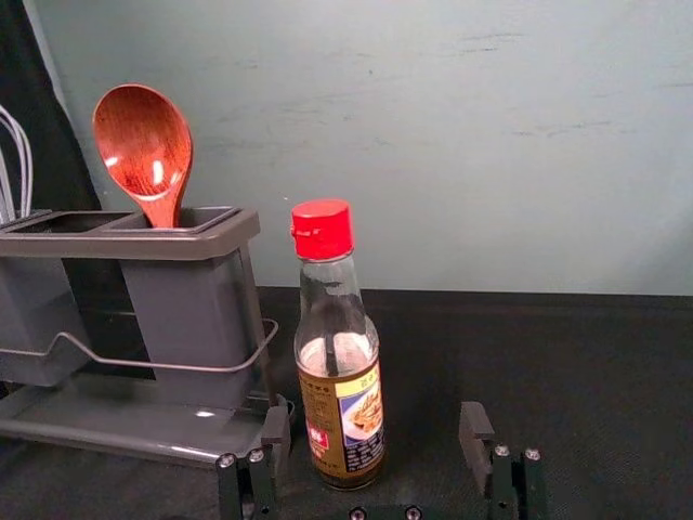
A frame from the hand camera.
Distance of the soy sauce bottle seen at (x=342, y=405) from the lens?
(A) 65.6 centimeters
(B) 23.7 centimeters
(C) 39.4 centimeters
(B)
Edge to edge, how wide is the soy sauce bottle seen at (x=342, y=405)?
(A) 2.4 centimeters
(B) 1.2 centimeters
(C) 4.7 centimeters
(C)
